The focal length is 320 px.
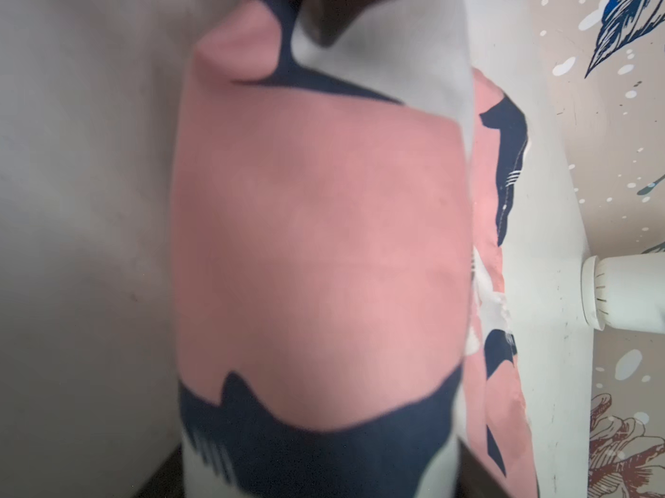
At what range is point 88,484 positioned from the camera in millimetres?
69

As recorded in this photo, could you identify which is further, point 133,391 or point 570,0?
point 570,0

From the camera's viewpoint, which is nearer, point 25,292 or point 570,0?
point 25,292

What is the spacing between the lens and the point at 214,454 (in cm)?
5.5

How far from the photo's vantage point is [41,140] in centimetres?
6.5

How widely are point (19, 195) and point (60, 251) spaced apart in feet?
0.041

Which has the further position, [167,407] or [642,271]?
[642,271]

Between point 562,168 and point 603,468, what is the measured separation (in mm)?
462

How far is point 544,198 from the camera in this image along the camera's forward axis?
40.2cm

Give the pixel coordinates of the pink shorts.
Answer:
[317, 240]

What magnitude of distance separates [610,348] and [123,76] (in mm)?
831

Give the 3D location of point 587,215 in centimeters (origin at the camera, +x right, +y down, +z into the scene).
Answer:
(46.5, -5.8, 61.0)

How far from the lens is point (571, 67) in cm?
47.1

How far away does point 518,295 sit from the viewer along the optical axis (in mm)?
309

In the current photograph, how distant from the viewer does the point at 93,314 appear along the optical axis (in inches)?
2.78

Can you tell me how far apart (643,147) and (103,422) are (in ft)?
2.305

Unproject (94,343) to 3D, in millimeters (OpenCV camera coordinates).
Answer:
(-55, 20, 71)

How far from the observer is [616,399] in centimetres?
58.7
